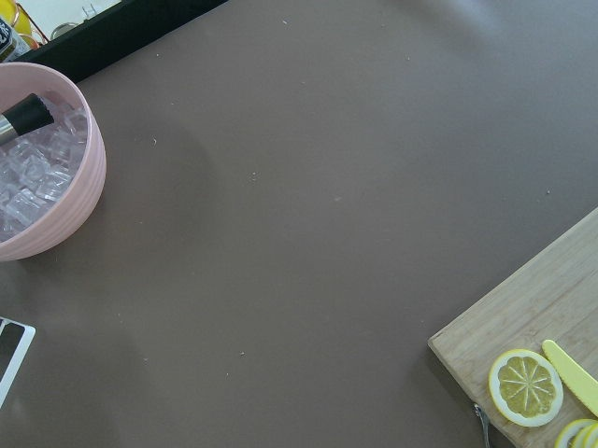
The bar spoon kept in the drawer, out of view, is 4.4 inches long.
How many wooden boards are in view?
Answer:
One
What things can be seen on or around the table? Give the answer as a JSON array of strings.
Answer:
["bowl of ice", "black-tipped tool in the ice", "wooden cutting board", "lemon slices", "yellow knife-like utensil", "white object with a dark panel", "black bar"]
Tell me how far into the scene point <315, 207> sits, measured from the camera. Answer in a sentence.
Answer:
I'd say 44.1cm.
Judging from the image, how far is point <359, 327> from point <555, 127>? Tell me briefly.
Answer:
Looks like 29.5cm.
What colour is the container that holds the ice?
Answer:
The container holding the ice is pink.
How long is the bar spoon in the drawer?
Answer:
4.4 inches
